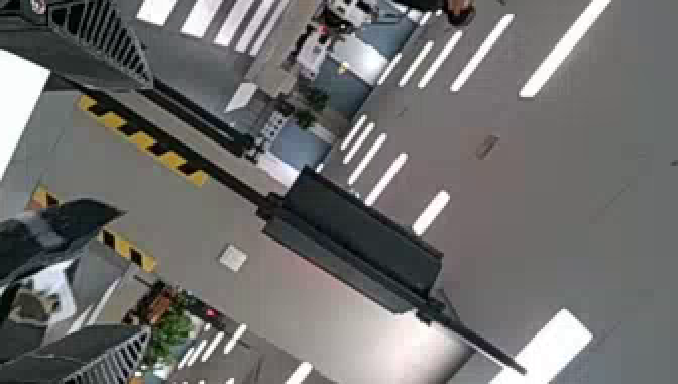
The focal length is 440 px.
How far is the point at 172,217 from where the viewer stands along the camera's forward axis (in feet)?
7.78

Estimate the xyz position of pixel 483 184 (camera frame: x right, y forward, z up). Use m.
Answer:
(1.242, 3.893, 0.058)

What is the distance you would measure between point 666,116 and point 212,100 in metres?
4.30

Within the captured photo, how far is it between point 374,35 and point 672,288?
1113.9 cm

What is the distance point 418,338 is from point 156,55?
246.0 cm

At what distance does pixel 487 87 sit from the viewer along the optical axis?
5.30 m

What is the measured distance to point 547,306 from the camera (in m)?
2.37

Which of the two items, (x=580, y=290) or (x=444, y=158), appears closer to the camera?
(x=580, y=290)

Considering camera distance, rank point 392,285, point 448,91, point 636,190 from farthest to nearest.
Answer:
1. point 448,91
2. point 636,190
3. point 392,285

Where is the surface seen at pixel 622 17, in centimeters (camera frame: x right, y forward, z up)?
(221.9, 362.6, 137.2)

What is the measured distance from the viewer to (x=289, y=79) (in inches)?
288.33

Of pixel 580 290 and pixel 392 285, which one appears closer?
pixel 392 285

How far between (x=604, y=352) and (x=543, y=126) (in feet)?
7.05

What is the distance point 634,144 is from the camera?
259.5 cm

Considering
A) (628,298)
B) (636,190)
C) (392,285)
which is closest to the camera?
(392,285)

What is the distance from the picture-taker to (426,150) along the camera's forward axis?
5850mm

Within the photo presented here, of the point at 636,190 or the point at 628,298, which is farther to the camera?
the point at 636,190

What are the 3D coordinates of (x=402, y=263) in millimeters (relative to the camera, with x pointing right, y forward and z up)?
(252, 1780, -291)

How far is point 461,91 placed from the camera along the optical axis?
6.08 meters

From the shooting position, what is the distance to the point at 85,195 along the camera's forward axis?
2313mm

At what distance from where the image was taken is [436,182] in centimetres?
484.4

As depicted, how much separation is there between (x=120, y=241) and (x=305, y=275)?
1.07 meters

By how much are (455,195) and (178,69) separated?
271.3 cm
